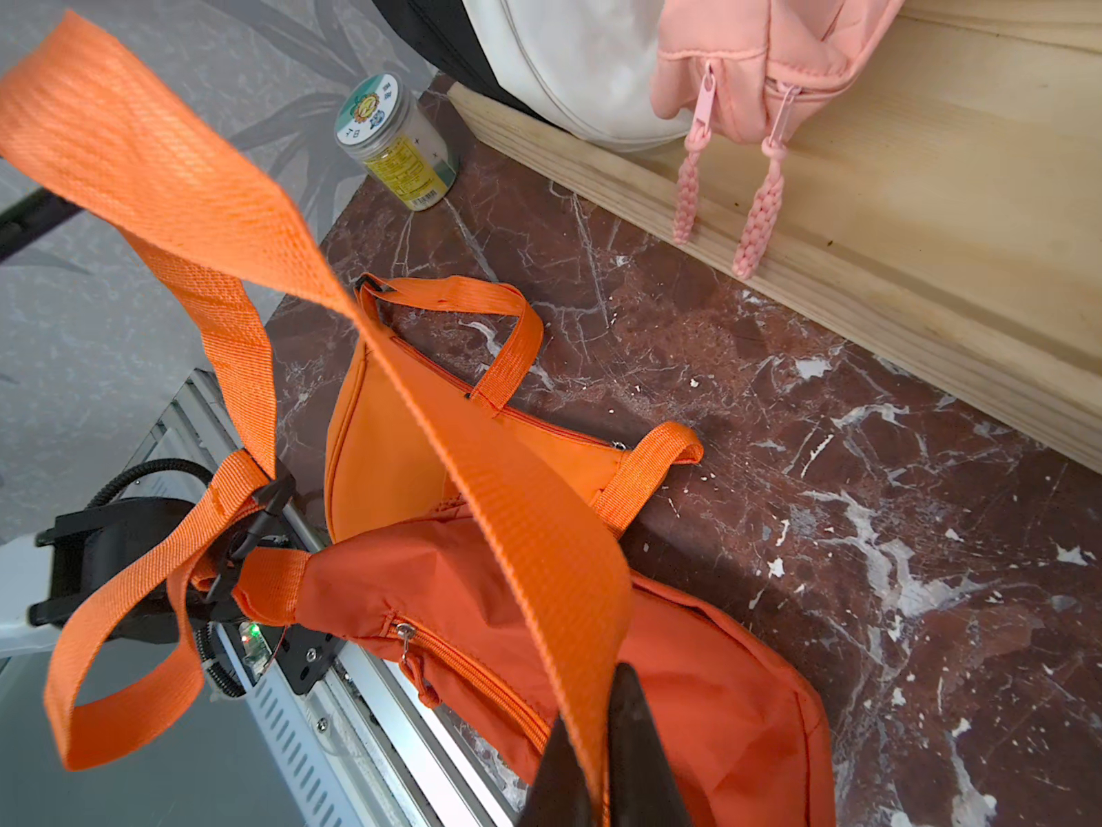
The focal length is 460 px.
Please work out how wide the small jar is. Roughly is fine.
7 cm.
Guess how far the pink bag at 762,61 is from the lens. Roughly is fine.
22 cm.
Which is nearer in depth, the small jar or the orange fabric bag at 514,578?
The orange fabric bag.
